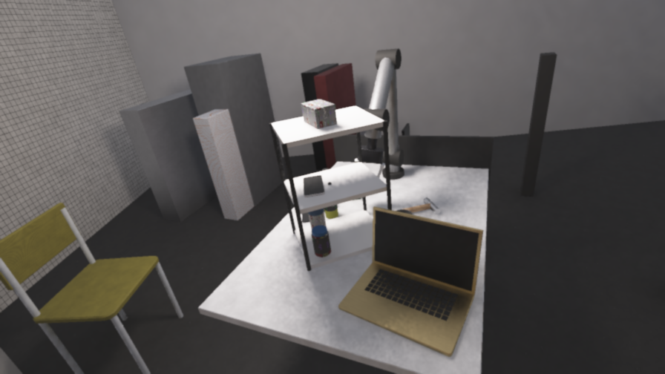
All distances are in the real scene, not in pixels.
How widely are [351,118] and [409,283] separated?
0.581 metres

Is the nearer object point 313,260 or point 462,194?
point 313,260

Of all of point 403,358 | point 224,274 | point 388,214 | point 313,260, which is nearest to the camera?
point 403,358

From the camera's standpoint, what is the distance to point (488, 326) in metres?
1.743

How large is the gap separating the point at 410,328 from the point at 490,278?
4.445 feet

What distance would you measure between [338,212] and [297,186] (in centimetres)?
31.9

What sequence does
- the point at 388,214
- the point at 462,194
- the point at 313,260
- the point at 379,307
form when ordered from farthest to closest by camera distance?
the point at 462,194 → the point at 313,260 → the point at 388,214 → the point at 379,307

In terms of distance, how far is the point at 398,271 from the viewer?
3.695 feet

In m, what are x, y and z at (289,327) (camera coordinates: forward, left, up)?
(0.991, 0.130, -0.420)

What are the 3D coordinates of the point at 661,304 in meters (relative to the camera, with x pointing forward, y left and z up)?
(1.729, -1.714, -0.613)

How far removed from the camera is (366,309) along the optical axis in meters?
1.001

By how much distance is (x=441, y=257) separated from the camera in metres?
1.027

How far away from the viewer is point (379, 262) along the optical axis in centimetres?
116.9

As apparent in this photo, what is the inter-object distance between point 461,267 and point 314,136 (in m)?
0.596

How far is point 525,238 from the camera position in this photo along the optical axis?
2.328m

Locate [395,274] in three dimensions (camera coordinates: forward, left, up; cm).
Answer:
(111.4, -21.0, -29.5)

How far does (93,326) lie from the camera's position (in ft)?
6.882

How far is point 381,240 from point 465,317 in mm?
346

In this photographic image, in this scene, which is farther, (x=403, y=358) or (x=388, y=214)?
(x=388, y=214)

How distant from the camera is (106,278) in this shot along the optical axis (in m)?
1.761

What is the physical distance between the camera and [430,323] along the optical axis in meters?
0.928

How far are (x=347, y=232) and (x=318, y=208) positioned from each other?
0.288 meters
